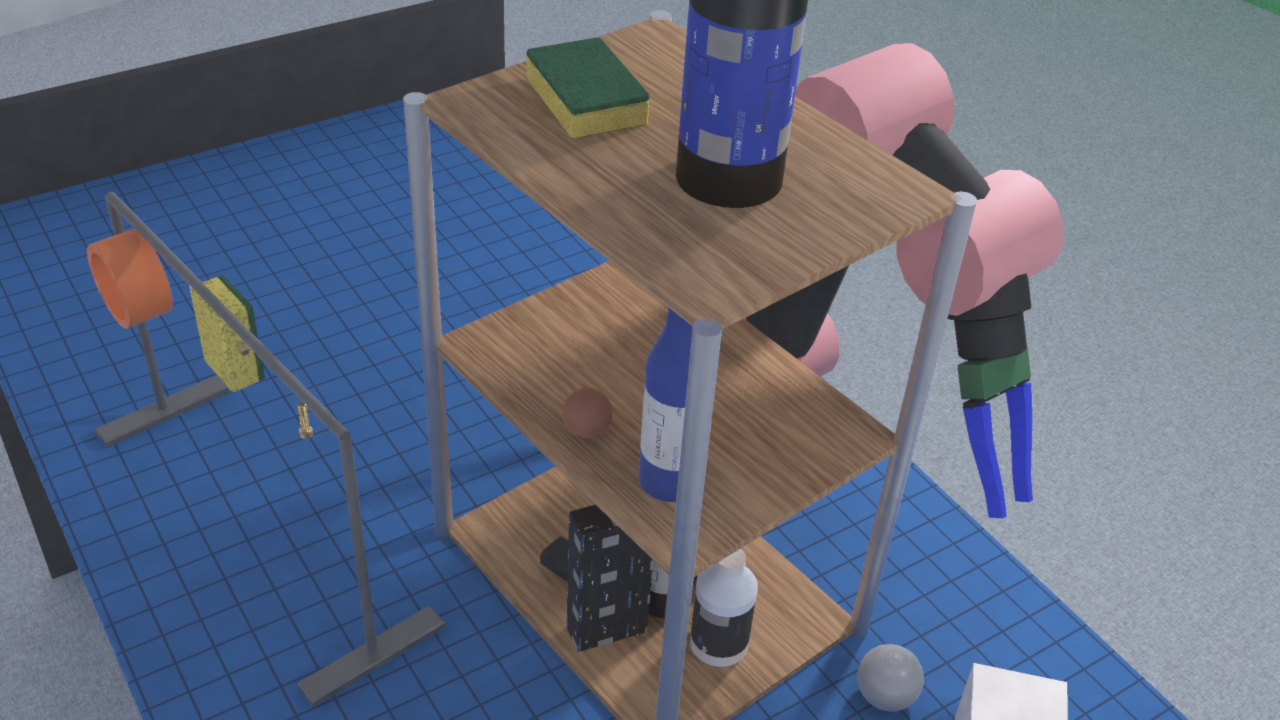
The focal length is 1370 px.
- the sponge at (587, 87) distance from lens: 1.16m
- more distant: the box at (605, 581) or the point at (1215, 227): The point at (1215, 227)
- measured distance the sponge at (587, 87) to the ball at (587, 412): 0.29m
